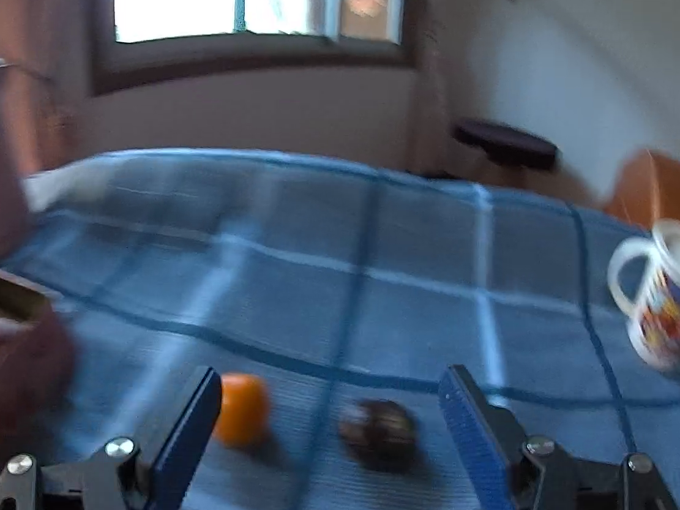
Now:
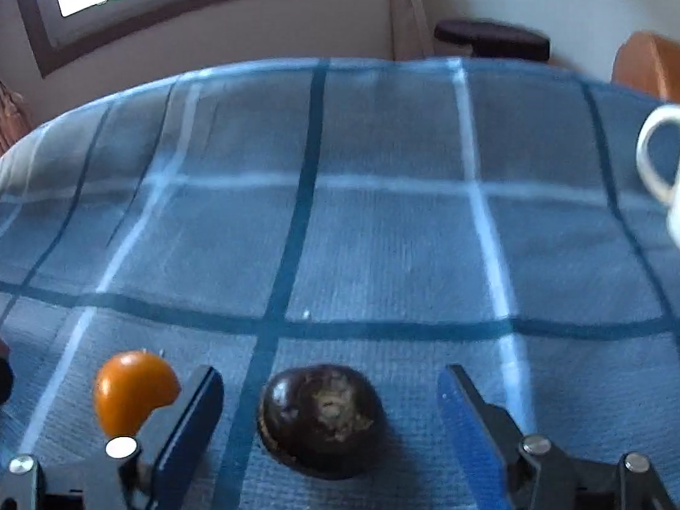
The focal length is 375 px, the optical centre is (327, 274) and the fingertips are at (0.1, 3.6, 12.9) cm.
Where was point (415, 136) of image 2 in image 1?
[443, 247]
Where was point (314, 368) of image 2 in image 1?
[377, 400]
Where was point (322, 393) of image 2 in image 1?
[387, 414]
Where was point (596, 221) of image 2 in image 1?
[571, 325]
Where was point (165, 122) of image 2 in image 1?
[244, 192]
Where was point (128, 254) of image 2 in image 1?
[212, 298]
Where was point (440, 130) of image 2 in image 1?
[462, 245]
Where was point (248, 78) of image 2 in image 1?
[317, 172]
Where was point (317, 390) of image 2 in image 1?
[382, 412]
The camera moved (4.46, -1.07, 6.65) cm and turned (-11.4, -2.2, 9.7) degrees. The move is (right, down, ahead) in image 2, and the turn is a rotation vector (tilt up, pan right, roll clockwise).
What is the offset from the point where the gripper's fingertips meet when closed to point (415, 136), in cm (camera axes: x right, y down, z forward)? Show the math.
In image 1: (443, 247)
Lens distortion: small
Corrected for the turn = (443, 247) rotated by (11.4, 2.2, -9.7) degrees = (451, 148)
Parallax in x = 451 - 415 = 36 px
Pixels from centre = 451 - 327 = 124 px
Depth = (focal length * move right - pixels from centre * move ahead) / parallax = (375 * 4.46 - 124 * 6.65) / 36 = (1672.5 - 824.6) / 36 = 847.9 / 36 = 23.6 cm
Right of the camera ~ 5.9 cm
Down from the camera ~ -9.3 cm
Offset = (right, down, depth) - fingertips = (5.9, -9.3, 23.6) - (0.1, 3.6, 12.9) = (5.8, -12.9, 10.7) cm
Between the fingers? no
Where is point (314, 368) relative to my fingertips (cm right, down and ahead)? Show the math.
In image 1: (377, 400)
Lens distortion: small
Corrected for the turn = (377, 400) rotated by (11.4, 2.2, -9.7) degrees = (403, 311)
Parallax in x = 403 - 314 = 89 px
Pixels from centre = 403 - 327 = 76 px
Depth = (focal length * move right - pixels from centre * move ahead) / parallax = (375 * 4.46 - 76 * 6.65) / 89 = (1672.5 - 505.4) / 89 = 1167.1 / 89 = 13.1 cm
Right of the camera ~ -0.5 cm
Down from the camera ~ 3.4 cm
Offset = (right, down, depth) - fingertips = (-0.5, 3.4, 13.1) - (0.1, 3.6, 12.9) = (-0.6, -0.2, 0.2) cm
Between the fingers? yes
